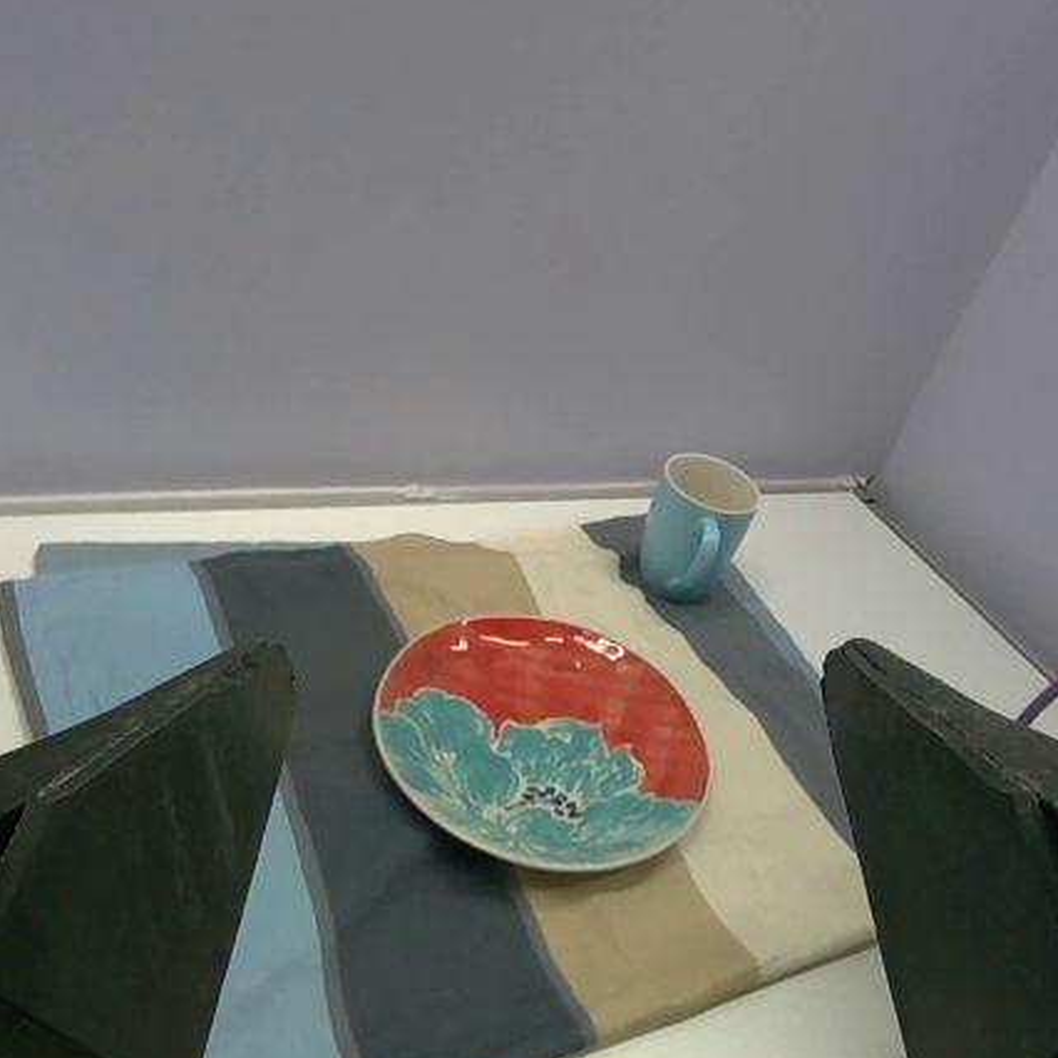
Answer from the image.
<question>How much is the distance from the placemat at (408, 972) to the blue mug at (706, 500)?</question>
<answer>Approximately 17.5 inches.</answer>
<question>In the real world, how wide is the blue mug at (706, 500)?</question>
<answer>Roughly 2.9 inches.</answer>
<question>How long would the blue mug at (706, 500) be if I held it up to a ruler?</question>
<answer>My estimate is 4.9 inches.</answer>
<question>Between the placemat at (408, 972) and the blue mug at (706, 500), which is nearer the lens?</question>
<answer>The placemat sits closer.</answer>
